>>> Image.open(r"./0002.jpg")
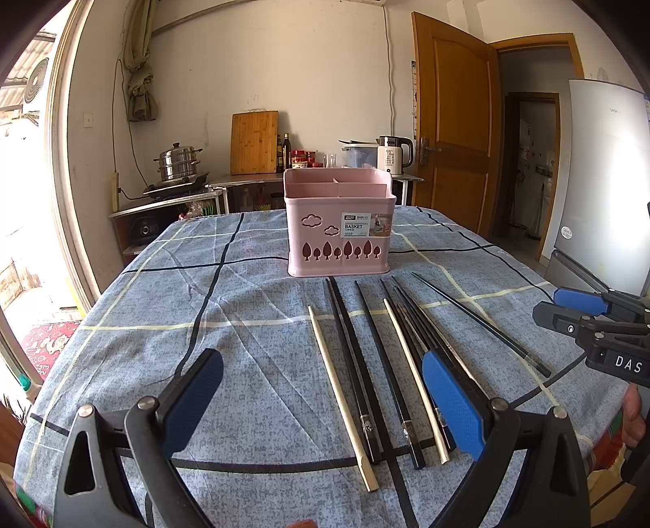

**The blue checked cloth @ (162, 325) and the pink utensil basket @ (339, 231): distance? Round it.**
Around 25 centimeters

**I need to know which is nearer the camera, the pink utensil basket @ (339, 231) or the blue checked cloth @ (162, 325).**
The blue checked cloth

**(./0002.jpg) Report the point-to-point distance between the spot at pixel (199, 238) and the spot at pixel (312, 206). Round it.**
Around 31 centimeters

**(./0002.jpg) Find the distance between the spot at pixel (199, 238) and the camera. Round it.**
Around 48 centimeters

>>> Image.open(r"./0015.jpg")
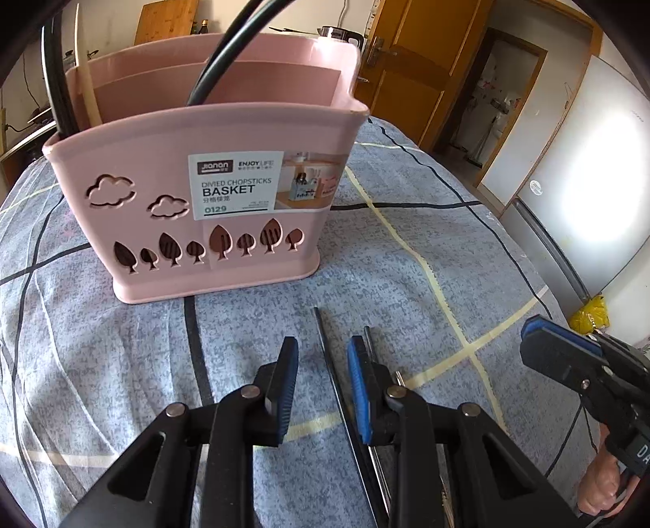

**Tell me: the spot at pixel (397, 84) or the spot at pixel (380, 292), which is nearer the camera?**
The spot at pixel (380, 292)

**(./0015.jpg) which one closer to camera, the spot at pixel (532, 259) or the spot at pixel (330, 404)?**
The spot at pixel (330, 404)

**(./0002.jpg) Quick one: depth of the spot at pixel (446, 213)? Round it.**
Around 154 centimeters

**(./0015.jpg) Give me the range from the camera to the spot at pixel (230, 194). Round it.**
Around 10 centimeters

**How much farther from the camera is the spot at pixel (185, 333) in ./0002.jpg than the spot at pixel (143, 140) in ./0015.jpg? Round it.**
17 centimeters

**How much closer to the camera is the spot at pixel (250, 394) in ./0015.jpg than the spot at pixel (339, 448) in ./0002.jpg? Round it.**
6 centimeters

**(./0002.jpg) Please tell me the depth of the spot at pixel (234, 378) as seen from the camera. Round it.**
Around 19 centimeters

